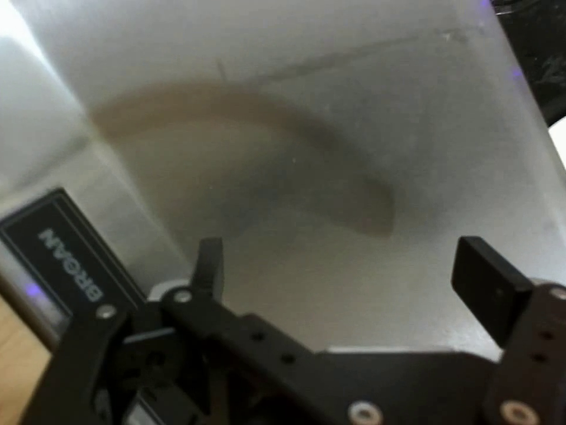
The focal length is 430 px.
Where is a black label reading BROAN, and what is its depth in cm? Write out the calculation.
Pixel: (69, 251)
Edge pixels: (39, 285), (100, 238)
Size in the image = √((100 − 39)² + (285 − 238)²) = 77 px
True size ≈ 2.8 cm
Distance = focal length × true size / size in the image = 430 × 2.8 / 77 = 15.6 cm
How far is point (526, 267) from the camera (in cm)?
18.4
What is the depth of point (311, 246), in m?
0.186
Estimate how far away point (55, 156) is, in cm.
15.7
